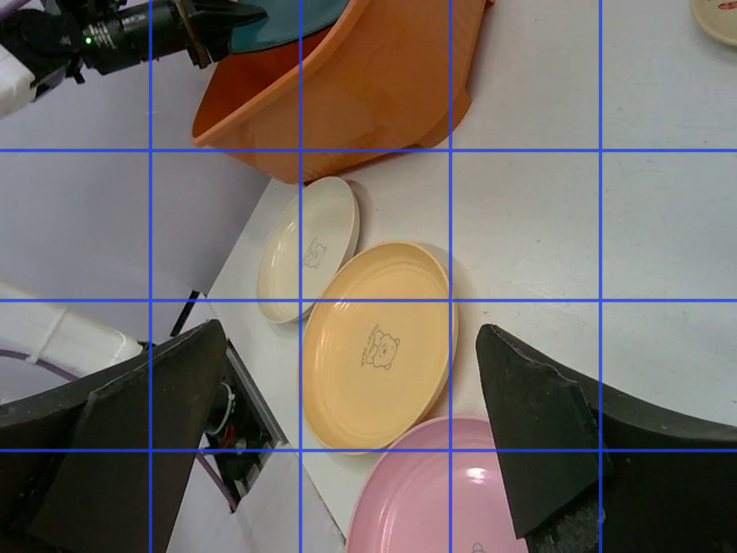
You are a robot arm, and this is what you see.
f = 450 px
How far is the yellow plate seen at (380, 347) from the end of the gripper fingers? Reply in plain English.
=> 28.2 cm away.
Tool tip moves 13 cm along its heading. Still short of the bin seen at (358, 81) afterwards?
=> yes
